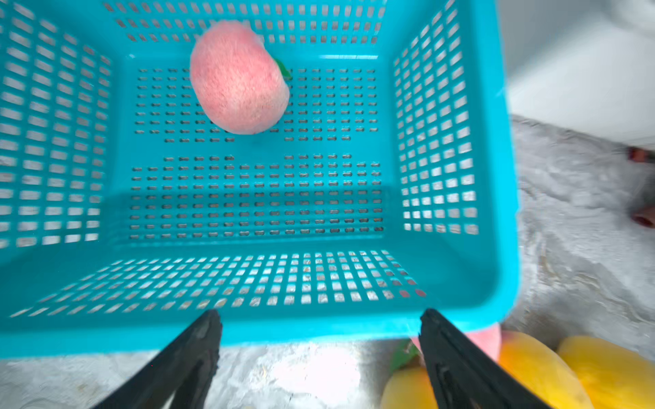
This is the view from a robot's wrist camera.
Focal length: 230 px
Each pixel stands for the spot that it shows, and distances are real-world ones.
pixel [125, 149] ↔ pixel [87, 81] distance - 0.06 m.
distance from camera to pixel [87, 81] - 0.20 m.
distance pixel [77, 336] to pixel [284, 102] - 0.19 m.
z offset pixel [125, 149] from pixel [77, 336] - 0.11 m.
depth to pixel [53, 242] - 0.17 m.
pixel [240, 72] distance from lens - 0.17 m.
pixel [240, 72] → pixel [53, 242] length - 0.18 m.
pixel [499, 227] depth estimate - 0.14 m.
